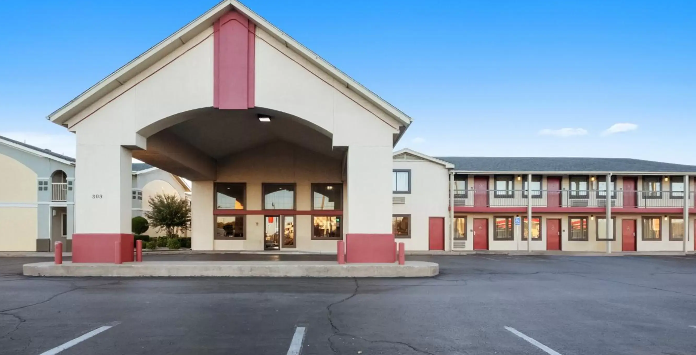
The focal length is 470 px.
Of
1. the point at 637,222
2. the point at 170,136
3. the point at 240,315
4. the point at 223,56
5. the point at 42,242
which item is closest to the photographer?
the point at 240,315

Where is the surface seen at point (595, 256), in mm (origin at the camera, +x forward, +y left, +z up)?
(26132, -13544, -4306)

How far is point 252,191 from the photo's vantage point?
2626 cm

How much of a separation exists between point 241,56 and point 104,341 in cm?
1094

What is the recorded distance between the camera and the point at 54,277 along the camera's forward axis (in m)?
13.8

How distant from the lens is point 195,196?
1025 inches

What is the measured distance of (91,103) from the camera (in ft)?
50.3

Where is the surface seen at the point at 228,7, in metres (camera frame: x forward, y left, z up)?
(15.31, 3.94, 5.60)

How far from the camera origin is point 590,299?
1084 centimetres

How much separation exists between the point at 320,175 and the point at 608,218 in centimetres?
1744

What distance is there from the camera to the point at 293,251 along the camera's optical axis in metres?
25.9

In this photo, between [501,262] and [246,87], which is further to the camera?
[501,262]

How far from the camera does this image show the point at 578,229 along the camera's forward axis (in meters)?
30.4

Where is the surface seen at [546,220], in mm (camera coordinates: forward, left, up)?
(30323, -12640, -2743)

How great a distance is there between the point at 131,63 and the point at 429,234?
19.6 m

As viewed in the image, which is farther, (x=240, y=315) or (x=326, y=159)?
(x=326, y=159)

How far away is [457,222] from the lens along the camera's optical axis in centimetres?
2985

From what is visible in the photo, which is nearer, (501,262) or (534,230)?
(501,262)

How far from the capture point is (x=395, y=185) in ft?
93.5

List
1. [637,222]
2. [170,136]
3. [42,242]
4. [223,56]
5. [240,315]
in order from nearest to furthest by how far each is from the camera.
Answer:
1. [240,315]
2. [223,56]
3. [170,136]
4. [42,242]
5. [637,222]

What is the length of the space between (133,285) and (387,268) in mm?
7300

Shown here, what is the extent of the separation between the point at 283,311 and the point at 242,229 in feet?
59.6

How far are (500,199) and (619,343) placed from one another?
77.2 ft
